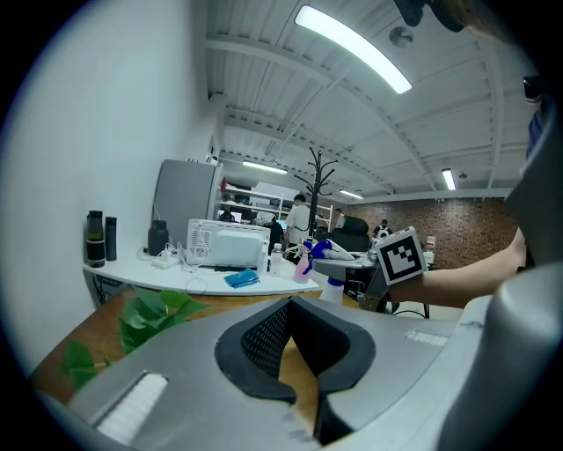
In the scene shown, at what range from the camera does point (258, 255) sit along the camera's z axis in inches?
28.43

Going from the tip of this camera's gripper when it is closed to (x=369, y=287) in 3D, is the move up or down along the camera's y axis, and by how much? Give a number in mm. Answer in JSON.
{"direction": "down", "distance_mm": 43}

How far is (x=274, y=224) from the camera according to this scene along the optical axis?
2.061 meters

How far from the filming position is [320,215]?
383.8 cm

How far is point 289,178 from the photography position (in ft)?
13.055

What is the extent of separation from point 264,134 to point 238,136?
0.727 metres

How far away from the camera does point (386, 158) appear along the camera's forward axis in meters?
2.234

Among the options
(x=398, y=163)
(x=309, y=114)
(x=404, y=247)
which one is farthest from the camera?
(x=398, y=163)

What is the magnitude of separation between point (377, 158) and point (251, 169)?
322.3 cm

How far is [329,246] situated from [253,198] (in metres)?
3.470

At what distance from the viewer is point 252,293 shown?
508mm

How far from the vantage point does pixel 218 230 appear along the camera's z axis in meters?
0.652

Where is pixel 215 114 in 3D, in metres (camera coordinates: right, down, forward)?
(-0.918, -1.529, 1.371)

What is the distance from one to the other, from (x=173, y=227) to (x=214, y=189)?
0.468 meters

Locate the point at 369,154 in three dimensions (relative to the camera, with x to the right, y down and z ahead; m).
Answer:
(1.839, -1.531, 2.338)

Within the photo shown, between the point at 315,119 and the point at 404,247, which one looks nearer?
the point at 404,247

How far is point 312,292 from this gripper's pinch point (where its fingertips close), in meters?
0.570

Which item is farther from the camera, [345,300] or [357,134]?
[357,134]

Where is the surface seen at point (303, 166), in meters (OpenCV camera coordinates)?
(0.566, -1.650, 3.478)

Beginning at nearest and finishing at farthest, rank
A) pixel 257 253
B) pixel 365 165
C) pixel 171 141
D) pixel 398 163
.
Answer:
pixel 257 253 → pixel 171 141 → pixel 398 163 → pixel 365 165

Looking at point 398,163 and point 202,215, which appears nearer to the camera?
point 202,215

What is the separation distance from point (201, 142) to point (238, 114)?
995 mm

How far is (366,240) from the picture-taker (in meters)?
1.165

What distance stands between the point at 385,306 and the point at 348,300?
44.2 cm

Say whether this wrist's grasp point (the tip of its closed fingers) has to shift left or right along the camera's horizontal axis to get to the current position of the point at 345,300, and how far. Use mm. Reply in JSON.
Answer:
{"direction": "right", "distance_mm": 288}

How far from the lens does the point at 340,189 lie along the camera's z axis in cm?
375.7

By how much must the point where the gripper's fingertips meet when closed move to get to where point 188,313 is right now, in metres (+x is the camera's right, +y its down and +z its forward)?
(-0.139, 0.068, 0.033)
